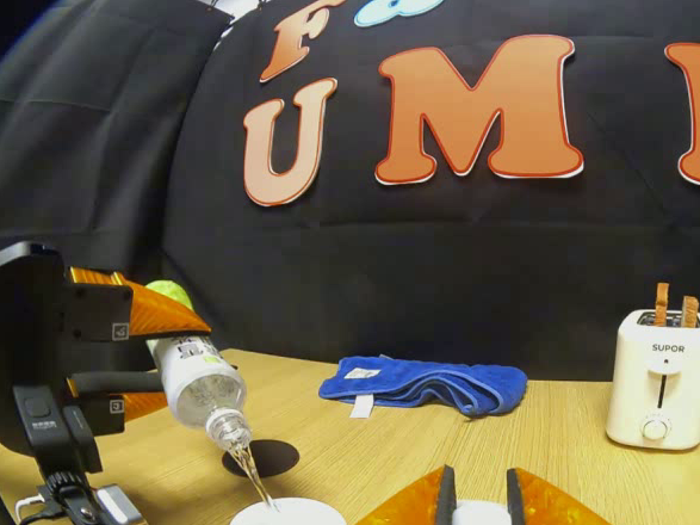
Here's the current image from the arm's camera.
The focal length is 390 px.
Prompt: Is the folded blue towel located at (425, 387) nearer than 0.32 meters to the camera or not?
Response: Nope.

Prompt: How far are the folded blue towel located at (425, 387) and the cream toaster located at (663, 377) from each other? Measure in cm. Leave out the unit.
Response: 34.7

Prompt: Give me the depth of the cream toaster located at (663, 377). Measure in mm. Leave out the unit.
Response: 254

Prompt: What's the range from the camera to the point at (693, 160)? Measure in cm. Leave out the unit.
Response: 35.3

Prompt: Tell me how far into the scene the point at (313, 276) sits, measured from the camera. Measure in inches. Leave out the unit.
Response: 30.9

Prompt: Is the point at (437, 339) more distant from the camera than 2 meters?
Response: Nope.

